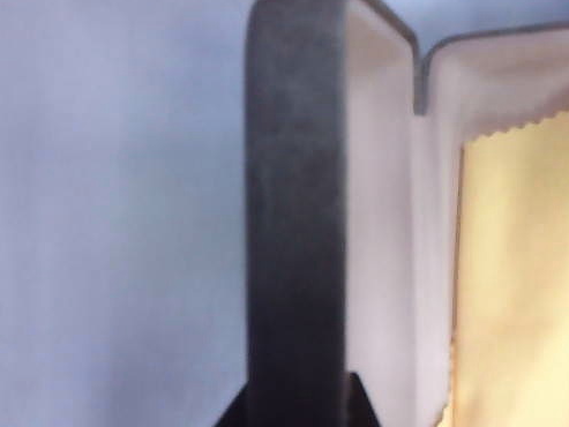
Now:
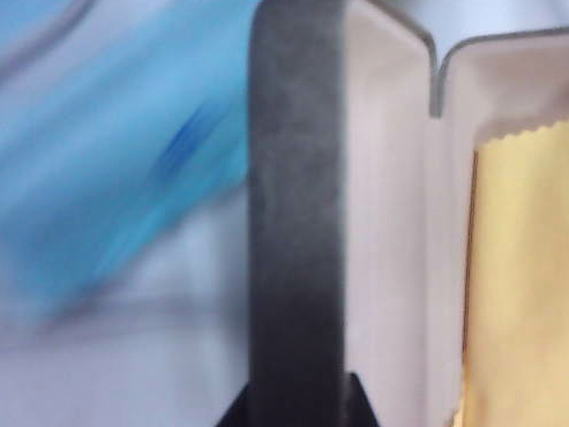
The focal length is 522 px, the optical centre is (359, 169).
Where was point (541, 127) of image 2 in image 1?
moved
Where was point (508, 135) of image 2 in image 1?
moved
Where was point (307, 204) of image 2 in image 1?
moved
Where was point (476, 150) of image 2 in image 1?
moved
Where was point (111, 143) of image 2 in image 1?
out of view
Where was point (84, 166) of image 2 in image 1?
out of view
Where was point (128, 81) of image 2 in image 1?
out of view
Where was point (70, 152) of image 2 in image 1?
out of view
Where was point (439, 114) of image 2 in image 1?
moved
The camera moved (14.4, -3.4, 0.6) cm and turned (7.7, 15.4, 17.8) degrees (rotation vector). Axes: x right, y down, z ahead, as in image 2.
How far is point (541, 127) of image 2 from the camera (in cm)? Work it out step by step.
Same point in image 1: it moved, so can't triangulate
Depth ≈ 12.3 cm
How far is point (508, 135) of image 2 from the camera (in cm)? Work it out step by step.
Same point in image 1: it moved, so can't triangulate
Depth ≈ 12.5 cm
